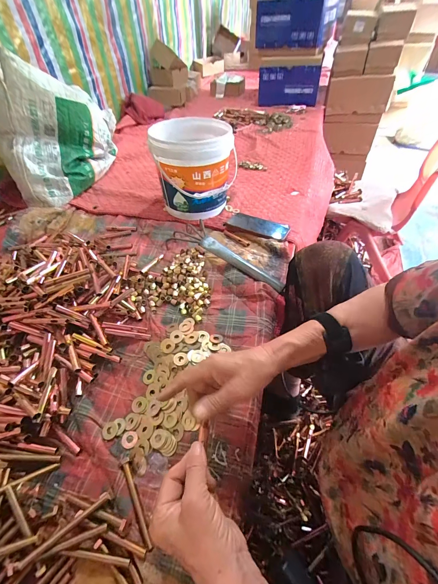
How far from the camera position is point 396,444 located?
0.831ft

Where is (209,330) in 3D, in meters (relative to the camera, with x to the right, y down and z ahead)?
(-0.018, 0.074, 0.499)

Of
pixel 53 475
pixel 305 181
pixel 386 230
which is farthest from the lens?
pixel 386 230

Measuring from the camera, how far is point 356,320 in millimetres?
337

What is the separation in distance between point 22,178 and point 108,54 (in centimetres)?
98.2

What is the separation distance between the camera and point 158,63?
5.344ft

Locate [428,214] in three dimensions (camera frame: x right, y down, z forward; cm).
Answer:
(115.7, -42.9, 144.2)

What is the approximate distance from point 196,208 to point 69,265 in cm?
35.2

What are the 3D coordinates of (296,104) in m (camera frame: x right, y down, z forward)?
(0.449, -1.085, 1.510)

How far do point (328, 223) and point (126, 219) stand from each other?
88.1 centimetres

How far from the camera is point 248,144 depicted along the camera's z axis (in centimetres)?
117.2

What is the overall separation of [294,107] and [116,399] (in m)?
1.706

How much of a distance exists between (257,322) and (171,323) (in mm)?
170

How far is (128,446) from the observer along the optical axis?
15.20 inches

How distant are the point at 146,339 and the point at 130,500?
243 millimetres

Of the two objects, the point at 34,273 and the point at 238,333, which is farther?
the point at 34,273

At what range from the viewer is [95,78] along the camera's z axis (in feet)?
4.065

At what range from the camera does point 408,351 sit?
11.23 inches

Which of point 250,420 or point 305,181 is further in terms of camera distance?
point 305,181

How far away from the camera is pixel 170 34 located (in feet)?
6.174

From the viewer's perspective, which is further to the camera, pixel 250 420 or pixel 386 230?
pixel 386 230

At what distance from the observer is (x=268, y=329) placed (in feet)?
1.613

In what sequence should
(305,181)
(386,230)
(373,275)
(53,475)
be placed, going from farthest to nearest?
(373,275) → (386,230) → (305,181) → (53,475)
